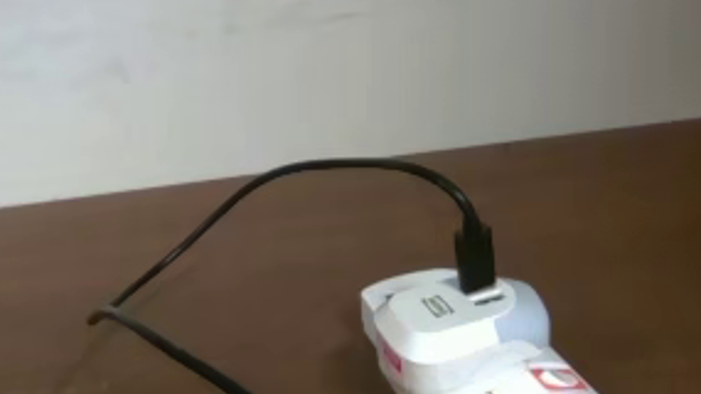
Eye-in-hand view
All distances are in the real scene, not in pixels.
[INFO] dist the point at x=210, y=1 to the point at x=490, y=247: 31.7 cm.
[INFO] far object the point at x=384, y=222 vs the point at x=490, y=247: The point at x=384, y=222.
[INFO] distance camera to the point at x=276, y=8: 57.5 cm.
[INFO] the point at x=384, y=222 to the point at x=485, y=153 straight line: 12.5 cm.
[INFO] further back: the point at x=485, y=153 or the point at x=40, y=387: The point at x=485, y=153.
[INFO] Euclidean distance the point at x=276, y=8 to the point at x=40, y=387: 31.1 cm.
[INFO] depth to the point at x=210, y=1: 56.7 cm.
